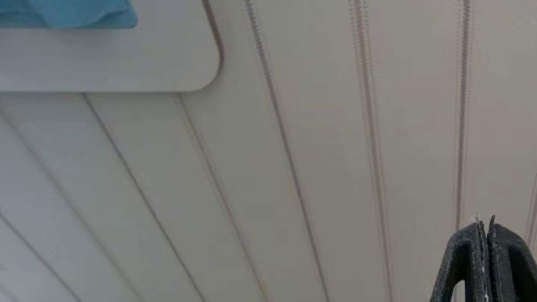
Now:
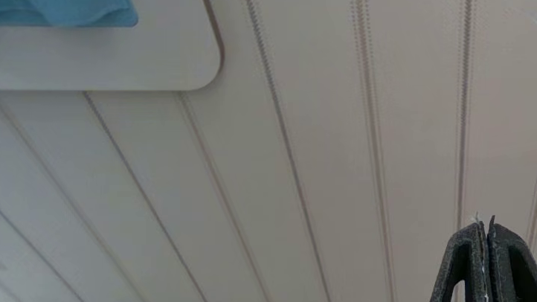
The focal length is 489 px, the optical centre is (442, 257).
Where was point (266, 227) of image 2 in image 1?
[265, 228]
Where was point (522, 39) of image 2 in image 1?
[520, 40]
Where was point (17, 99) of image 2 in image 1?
[16, 100]
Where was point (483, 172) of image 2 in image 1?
[482, 172]
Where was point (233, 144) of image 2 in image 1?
[232, 145]
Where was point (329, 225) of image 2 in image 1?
[328, 225]
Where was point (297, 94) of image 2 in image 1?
[295, 96]
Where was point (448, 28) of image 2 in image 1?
[446, 29]
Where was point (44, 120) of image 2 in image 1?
[43, 122]
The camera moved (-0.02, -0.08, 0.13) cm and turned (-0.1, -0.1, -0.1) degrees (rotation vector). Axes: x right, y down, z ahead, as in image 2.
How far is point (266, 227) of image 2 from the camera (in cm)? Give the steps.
Match in image 1: (265, 228)
Lens distortion: small
With the camera's turn undone = (265, 228) rotated by (0.1, 0.1, 0.1) degrees = (266, 227)
Shift in x = 266 − 266 = 0 px, too small to triangulate
Depth by eye ≈ 77.1 cm
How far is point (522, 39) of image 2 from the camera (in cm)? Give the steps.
Match in image 1: (520, 40)
Lens distortion: small
With the camera's turn undone = (520, 40) rotated by (0.1, 0.1, 0.1) degrees = (521, 39)
Shift in x = 521 − 522 = -1 px, too small to triangulate
Depth by eye ≈ 55.9 cm
